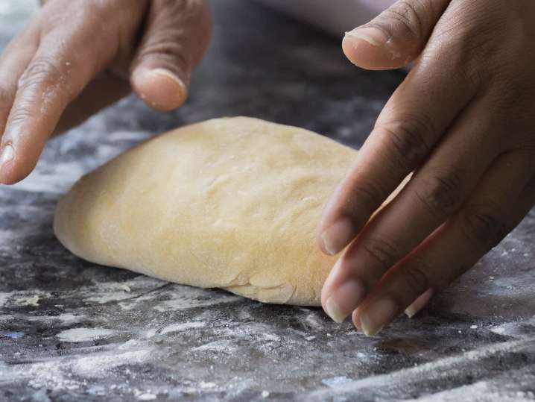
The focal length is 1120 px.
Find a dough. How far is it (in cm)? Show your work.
Pixel: (212, 209)
Opposite edges: (56, 215), (326, 200)
Size in the image = √((326 − 56)² + (215 − 200)²) = 270 px
Physical size ≈ 12.2 cm
Depth = focal length × physical size ÷ size in the image = 1120 × 12.2 ÷ 270 = 50.6 cm
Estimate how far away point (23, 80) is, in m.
0.540
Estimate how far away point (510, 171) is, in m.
0.426
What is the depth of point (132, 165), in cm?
53.8
